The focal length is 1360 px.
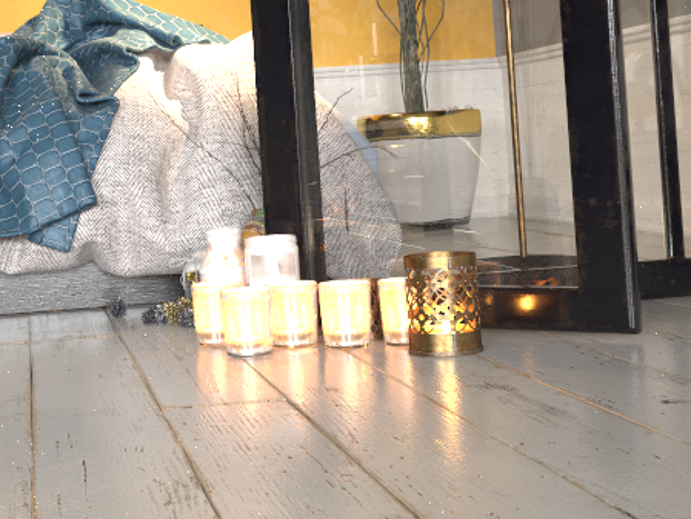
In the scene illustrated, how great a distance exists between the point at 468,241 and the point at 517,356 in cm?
27

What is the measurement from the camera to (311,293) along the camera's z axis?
2114 millimetres

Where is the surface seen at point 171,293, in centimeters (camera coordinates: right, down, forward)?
(-36, 7, 282)

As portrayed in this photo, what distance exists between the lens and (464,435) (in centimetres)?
146

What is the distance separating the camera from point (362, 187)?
226 centimetres

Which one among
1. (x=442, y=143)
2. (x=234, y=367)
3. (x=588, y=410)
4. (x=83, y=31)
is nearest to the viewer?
(x=588, y=410)

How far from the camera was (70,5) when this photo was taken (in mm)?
3219

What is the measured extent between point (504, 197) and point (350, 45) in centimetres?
37

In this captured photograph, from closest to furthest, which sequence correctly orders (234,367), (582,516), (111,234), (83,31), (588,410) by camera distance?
(582,516), (588,410), (234,367), (111,234), (83,31)

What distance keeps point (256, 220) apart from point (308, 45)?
0.39m

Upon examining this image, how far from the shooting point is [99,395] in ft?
5.90

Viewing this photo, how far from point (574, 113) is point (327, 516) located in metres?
1.03

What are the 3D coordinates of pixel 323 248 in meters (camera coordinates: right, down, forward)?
(-0.04, -0.02, 2.32)

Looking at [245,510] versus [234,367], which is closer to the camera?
[245,510]

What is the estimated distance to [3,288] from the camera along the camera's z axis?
274cm

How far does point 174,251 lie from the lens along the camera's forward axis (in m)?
2.64

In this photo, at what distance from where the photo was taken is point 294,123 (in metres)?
2.31

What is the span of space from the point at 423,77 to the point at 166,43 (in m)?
1.08

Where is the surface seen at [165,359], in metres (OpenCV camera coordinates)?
(-0.27, 0.15, 2.07)

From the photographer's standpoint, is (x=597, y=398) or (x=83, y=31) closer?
(x=597, y=398)

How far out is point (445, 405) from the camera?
1626 mm

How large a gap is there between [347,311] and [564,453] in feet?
2.44

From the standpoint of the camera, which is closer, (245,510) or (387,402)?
(245,510)
